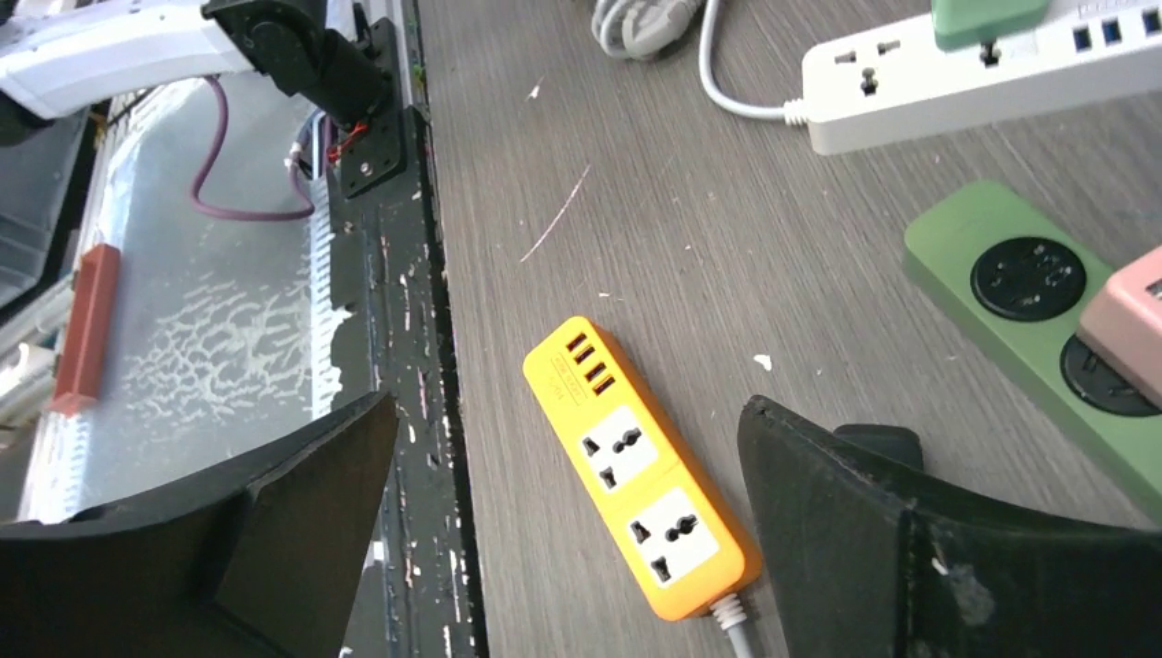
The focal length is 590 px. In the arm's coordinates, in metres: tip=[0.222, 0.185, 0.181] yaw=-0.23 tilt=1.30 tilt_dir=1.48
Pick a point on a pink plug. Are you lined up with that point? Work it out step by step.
Pink plug: pixel (1120, 329)
Going straight down, the gripper lands at: (708, 486)
Offset right in the image ≈ 0.147 m
Offset up in the image ≈ 0.032 m
Image right, in the arm's axes = (cos(yaw), sin(yaw)) = (cos(-0.23), sin(-0.23)) = (0.974, -0.228)
Image up, in the arm's axes = (-sin(yaw), cos(yaw)) = (0.228, 0.974)
Move = offset right × image right + offset up × image up = 0.147 × (0.974, -0.228) + 0.032 × (0.228, 0.974) = (0.150, -0.002) m
Target = tip + move = (0.222, 0.185) + (0.150, -0.002) = (0.372, 0.183) m
Length of the move = √(0.150² + (-0.002)²) = 0.150 m
Lined up (within 0.02 m)? 0.150 ≥ 0.02, so no
